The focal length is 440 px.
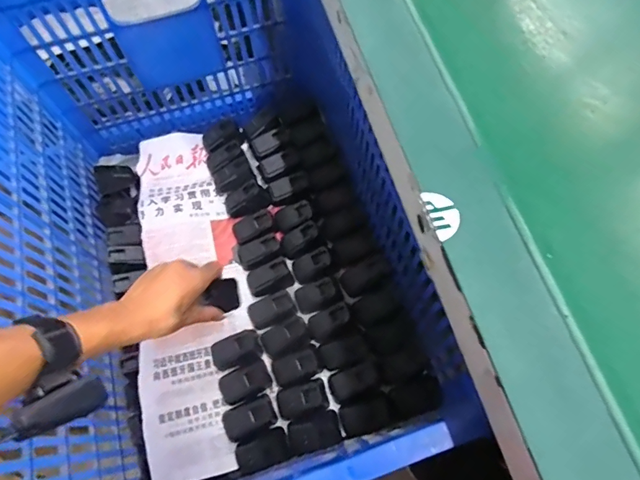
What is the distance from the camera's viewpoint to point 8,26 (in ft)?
1.93

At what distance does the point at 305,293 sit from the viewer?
2.153 ft

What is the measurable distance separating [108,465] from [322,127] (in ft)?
1.88

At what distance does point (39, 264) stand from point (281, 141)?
390 millimetres

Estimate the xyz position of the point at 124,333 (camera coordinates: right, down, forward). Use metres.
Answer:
(-0.194, 0.093, 0.436)

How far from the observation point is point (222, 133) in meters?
0.74

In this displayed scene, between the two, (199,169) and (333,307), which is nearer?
(333,307)

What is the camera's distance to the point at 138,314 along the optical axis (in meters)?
0.45

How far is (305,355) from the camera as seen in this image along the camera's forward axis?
0.59m

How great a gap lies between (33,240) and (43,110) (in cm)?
25.9

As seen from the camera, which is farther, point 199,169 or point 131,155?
point 131,155

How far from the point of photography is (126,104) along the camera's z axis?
2.528 ft

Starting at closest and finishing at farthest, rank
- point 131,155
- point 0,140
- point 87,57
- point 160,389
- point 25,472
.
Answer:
point 25,472 → point 0,140 → point 160,389 → point 87,57 → point 131,155

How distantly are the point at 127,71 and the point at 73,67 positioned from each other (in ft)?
0.25

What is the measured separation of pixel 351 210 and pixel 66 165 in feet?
1.51

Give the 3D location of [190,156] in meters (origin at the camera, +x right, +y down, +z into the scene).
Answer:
(-0.222, -0.143, 0.753)

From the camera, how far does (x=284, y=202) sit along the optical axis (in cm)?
71.2

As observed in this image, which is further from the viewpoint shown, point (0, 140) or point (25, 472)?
point (0, 140)

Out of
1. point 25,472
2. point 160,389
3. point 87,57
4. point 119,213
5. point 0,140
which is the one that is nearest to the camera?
point 25,472

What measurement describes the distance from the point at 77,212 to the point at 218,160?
232 mm

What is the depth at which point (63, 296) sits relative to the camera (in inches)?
22.19

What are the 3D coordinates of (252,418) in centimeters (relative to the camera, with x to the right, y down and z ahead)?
(-8.8, 23.1, 56.9)

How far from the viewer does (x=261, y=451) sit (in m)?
0.54
